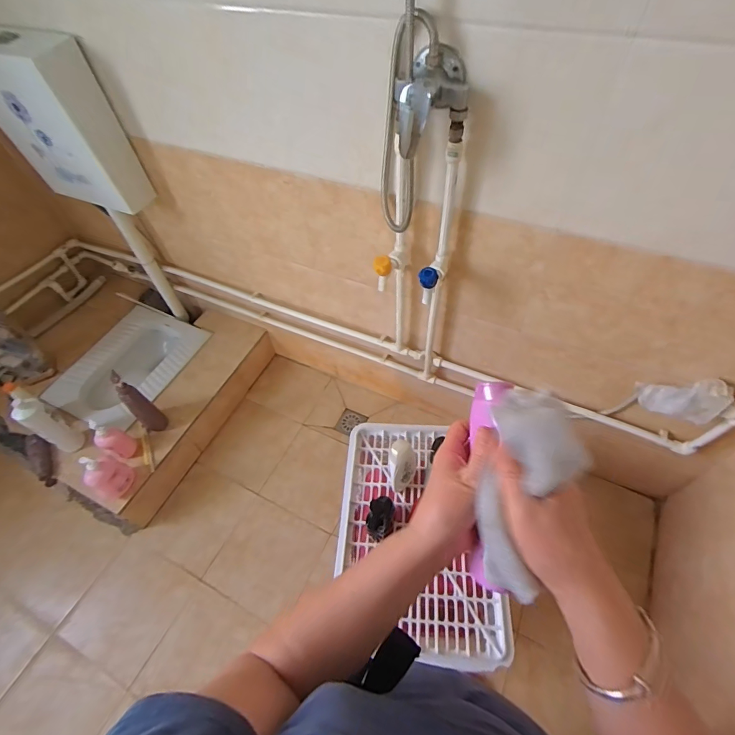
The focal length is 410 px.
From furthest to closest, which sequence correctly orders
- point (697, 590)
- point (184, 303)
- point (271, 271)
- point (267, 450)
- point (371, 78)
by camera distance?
point (184, 303) → point (267, 450) → point (271, 271) → point (697, 590) → point (371, 78)

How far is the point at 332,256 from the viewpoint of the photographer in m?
1.180

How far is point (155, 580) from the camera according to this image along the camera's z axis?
4.496 ft

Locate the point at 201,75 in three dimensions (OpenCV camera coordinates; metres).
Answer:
(-0.370, -0.651, 0.906)

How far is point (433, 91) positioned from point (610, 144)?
31.0cm

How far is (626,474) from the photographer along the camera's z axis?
1359 mm

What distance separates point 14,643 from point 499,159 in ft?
6.596

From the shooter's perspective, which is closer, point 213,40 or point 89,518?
point 213,40

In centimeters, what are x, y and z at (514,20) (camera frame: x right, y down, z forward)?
(21.6, -51.1, 59.9)

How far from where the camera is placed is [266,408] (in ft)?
5.669

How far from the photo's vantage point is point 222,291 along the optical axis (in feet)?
5.548

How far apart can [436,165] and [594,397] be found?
781 millimetres

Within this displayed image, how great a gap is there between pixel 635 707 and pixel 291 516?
130.2cm

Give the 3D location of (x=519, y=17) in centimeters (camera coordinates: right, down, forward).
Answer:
(22.2, -51.2, 59.4)

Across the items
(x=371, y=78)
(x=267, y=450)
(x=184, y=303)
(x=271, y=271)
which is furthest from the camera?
(x=184, y=303)

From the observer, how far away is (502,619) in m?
0.780

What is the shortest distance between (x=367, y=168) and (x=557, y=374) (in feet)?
2.386

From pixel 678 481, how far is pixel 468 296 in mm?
893

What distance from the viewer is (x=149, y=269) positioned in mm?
1609

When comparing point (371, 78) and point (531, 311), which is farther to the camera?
point (531, 311)

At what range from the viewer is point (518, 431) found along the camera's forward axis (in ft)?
0.879

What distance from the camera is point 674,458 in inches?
48.86

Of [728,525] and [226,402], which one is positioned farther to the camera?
[226,402]
